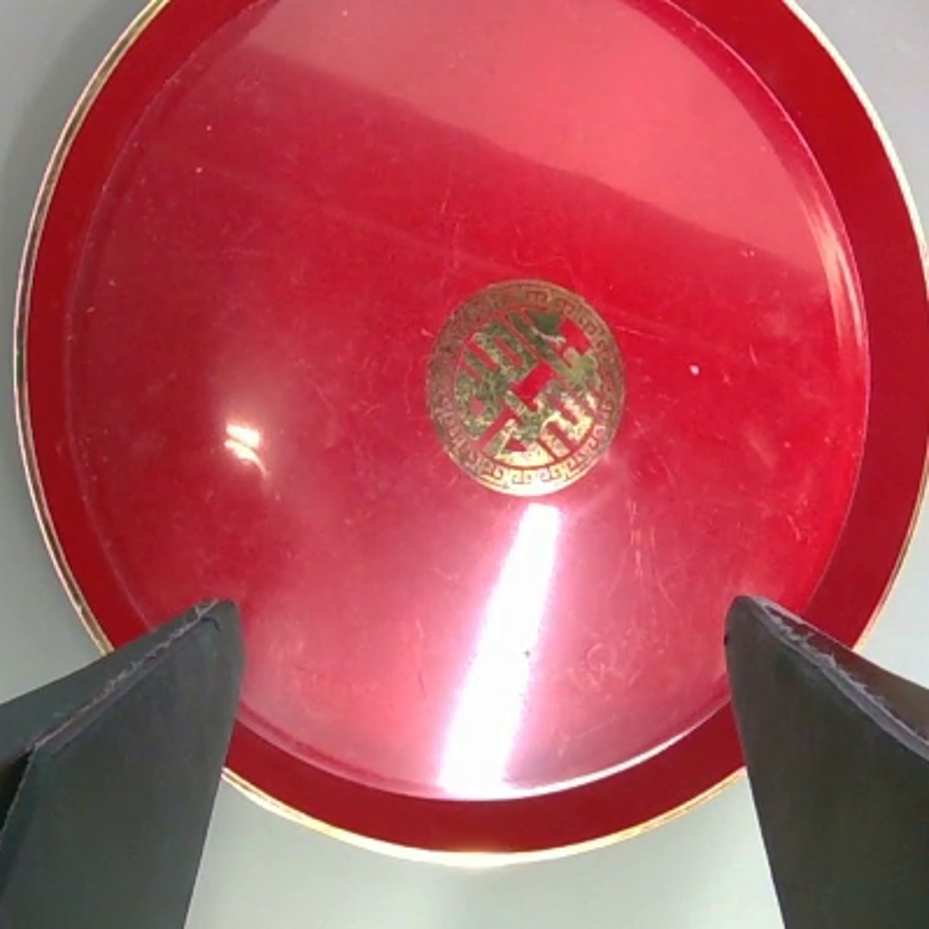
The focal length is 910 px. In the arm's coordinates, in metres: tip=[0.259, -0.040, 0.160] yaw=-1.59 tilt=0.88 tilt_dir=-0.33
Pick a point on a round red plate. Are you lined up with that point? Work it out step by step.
Round red plate: pixel (187, 294)
Where the gripper would land if it went straight down: (325, 547)
Gap right in the picture ≈ -0.040 m
Gap up in the picture ≈ 0.075 m
Picture right, in the arm's axes = (cos(yaw), sin(yaw)) = (cos(-1.59), sin(-1.59)) = (-0.019, -1.000)
Picture up, in the arm's axes = (-sin(yaw), cos(yaw)) = (1.000, -0.019)
Move = gap right × picture right + gap up × picture up = -0.040 × (-0.019, -1.000) + 0.075 × (1.000, -0.019) = (0.076, 0.039) m
Target = tip + move = (0.259, -0.040) + (0.076, 0.039) = (0.335, -0.001) m
Distance to move = √(0.076² + 0.039²) = 0.085 m
Lined up (within 0.02 m)? 0.085 ≥ 0.02, so no
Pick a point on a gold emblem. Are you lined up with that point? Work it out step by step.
Gold emblem: pixel (527, 385)
Where the gripper would land if it went straight down: (325, 547)
Gap right in the picture ≈ 0.066 m
Gap up in the picture ≈ 0.051 m
Picture right, in the arm's axes = (cos(yaw), sin(yaw)) = (cos(-1.59), sin(-1.59)) = (-0.019, -1.000)
Picture up, in the arm's axes = (-sin(yaw), cos(yaw)) = (1.000, -0.019)
Move = gap right × picture right + gap up × picture up = 0.066 × (-0.019, -1.000) + 0.051 × (1.000, -0.019) = (0.050, -0.067) m
Target = tip + move = (0.259, -0.040) + (0.050, -0.067) = (0.309, -0.107) m
Distance to move = √(0.050² + (-0.067)²) = 0.084 m
Lined up (within 0.02 m)? 0.084 ≥ 0.02, so no
